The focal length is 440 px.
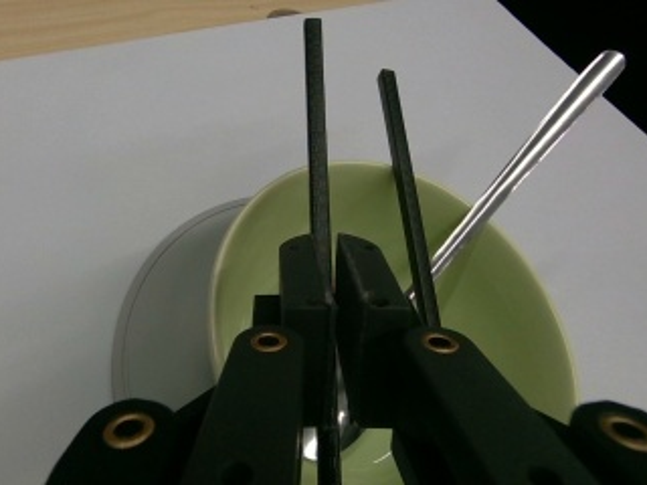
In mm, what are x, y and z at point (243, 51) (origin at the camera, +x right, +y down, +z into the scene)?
(-52, -123, 279)

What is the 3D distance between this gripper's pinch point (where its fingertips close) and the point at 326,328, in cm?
3.4

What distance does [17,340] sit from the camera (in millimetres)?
152

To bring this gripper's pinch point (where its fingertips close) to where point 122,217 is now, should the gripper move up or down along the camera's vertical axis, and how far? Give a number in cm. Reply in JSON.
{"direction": "up", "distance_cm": 1.9}

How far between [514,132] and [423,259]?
9.70 inches

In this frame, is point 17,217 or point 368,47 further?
point 368,47

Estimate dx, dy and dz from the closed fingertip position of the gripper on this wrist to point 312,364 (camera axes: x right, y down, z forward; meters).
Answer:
(-0.002, 0.015, -0.033)

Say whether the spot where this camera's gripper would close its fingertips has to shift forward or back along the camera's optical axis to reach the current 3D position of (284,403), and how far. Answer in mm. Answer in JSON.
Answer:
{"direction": "back", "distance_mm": 56}

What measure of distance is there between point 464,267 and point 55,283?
6.46 inches

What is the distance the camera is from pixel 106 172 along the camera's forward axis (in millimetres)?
200

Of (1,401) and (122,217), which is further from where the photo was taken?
(122,217)

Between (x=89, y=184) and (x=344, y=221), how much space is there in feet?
0.39

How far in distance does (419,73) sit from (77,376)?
0.993 ft

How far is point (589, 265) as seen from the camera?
0.29 m

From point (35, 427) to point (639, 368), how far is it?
0.30 metres

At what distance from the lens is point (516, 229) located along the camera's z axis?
28.6 centimetres

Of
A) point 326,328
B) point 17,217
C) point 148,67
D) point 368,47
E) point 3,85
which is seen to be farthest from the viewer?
point 368,47

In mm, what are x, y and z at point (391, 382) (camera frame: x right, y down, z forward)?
(12, 25, 80)

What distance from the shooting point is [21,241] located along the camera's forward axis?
0.17m

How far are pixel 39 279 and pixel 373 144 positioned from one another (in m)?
0.20

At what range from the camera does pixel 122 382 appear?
155mm

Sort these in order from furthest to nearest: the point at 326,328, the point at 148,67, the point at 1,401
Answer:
the point at 148,67
the point at 1,401
the point at 326,328

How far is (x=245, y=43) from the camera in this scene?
0.933 feet

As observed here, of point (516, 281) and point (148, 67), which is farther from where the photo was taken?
point (148, 67)

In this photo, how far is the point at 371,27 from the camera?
34.7 cm

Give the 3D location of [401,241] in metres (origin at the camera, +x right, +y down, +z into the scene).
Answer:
(0.032, 0.000, 0.186)

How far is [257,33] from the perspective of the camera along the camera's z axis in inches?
11.56
